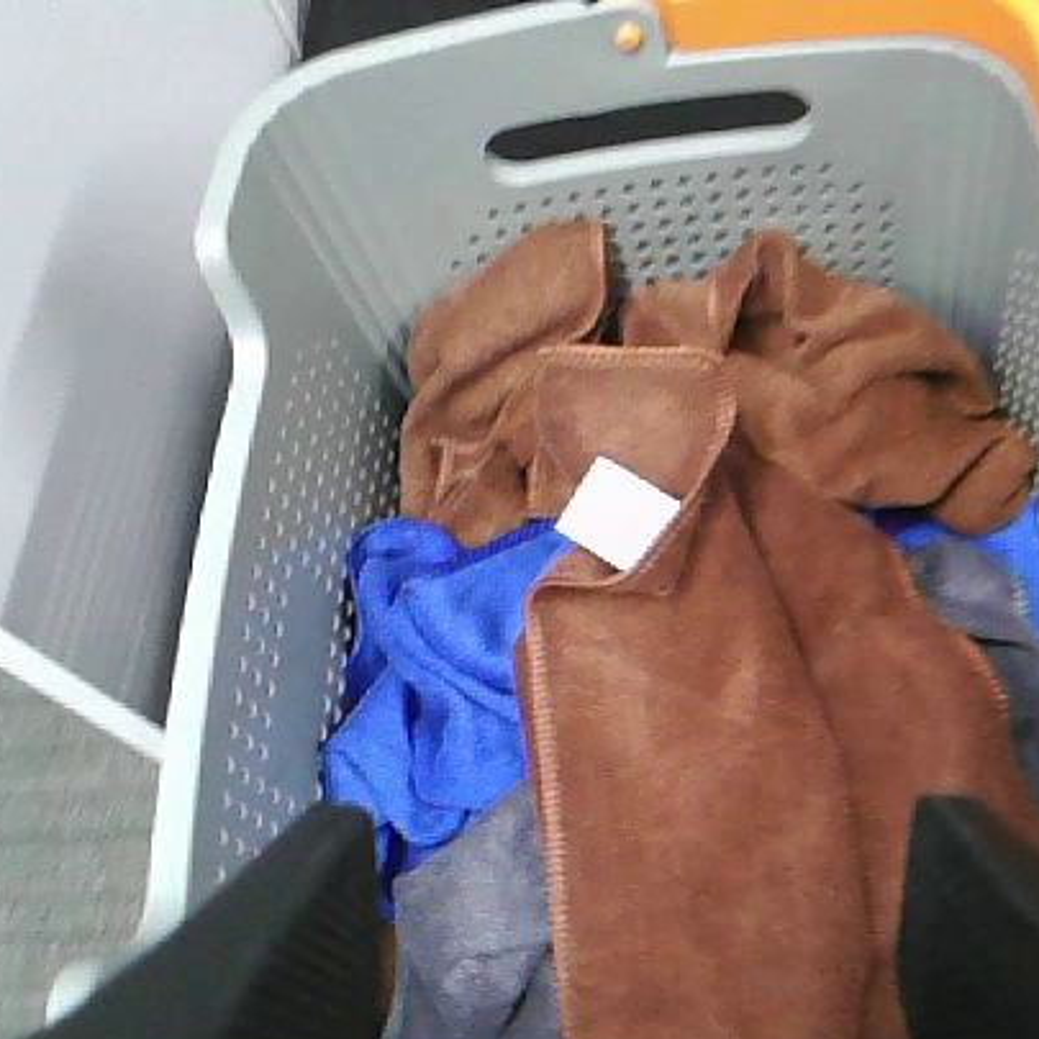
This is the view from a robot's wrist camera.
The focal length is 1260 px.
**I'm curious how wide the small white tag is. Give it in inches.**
1.3 in

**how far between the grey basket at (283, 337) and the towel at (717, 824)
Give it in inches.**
8.3 in

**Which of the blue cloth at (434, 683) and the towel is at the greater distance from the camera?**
the blue cloth

